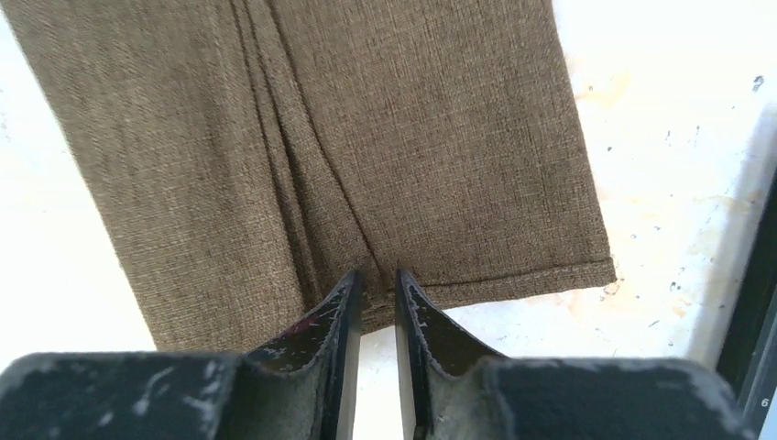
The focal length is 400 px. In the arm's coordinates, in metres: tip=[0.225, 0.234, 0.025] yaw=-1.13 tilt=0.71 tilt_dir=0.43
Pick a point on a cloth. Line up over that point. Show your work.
Cloth: pixel (314, 137)
Going straight down, the gripper lands at: (378, 271)
Gap right in the picture ≈ -0.024 m
Gap up in the picture ≈ 0.051 m
Picture right, in the arm's axes = (cos(yaw), sin(yaw)) = (cos(-1.13), sin(-1.13)) = (0.427, -0.904)
Picture up, in the arm's axes = (-sin(yaw), cos(yaw)) = (0.904, 0.427)
Move = gap right · picture right + gap up · picture up = -0.024 · (0.427, -0.904) + 0.051 · (0.904, 0.427) = (0.036, 0.043) m
Goal = tip + move = (0.225, 0.234) + (0.036, 0.043) = (0.261, 0.277) m
Distance to move = √(0.036² + 0.043²) = 0.056 m
Already lined up (within 0.02 m)? 0.056 ≥ 0.02, so no
